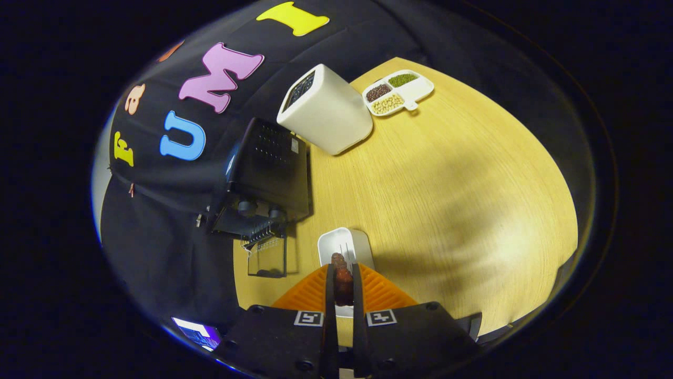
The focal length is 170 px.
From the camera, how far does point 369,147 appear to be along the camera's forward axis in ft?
1.006

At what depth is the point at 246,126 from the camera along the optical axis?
25.29 inches

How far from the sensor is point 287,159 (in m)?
0.368

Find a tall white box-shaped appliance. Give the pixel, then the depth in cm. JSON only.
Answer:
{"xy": [325, 110], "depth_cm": 25.0}

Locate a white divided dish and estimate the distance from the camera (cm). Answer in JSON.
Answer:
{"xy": [398, 92], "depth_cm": 27.7}

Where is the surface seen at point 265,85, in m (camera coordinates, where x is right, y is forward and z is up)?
(-0.303, 0.495, 0.507)

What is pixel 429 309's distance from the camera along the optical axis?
0.193 feet

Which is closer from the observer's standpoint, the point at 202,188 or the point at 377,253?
the point at 377,253

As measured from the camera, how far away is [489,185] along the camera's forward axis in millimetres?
155

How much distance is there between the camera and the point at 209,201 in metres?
0.992

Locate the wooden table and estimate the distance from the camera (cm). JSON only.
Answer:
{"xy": [447, 200], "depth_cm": 19.2}

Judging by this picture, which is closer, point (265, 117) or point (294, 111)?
point (294, 111)

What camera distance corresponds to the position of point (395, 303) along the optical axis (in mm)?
76

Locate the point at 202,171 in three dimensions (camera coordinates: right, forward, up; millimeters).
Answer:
(-843, 780, 171)

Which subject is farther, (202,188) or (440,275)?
(202,188)

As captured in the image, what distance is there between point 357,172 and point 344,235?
0.429 ft

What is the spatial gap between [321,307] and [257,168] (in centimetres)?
29.4

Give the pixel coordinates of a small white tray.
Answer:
[349, 245]

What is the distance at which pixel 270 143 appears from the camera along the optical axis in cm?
34.6

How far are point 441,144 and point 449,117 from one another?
6.2cm

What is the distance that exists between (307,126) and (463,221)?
29.1 cm
